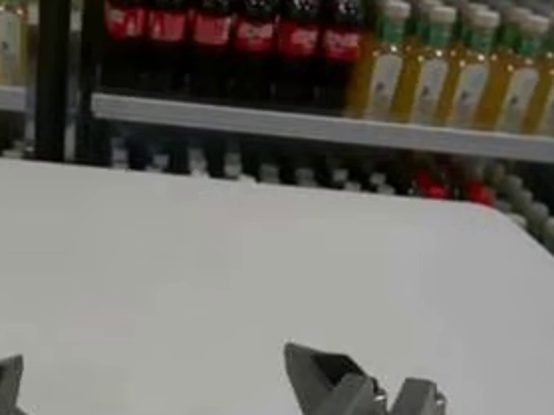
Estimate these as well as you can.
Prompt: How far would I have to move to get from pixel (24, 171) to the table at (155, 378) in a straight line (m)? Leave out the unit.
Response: 0.293

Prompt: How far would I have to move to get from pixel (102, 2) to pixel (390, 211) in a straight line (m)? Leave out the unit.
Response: 0.650

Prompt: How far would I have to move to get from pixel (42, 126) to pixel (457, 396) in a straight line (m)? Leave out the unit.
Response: 0.772

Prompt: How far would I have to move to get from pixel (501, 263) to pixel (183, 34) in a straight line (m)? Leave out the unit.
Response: 0.673

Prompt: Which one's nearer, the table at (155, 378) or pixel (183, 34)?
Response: table at (155, 378)

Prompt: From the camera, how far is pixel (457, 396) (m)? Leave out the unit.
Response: 0.409

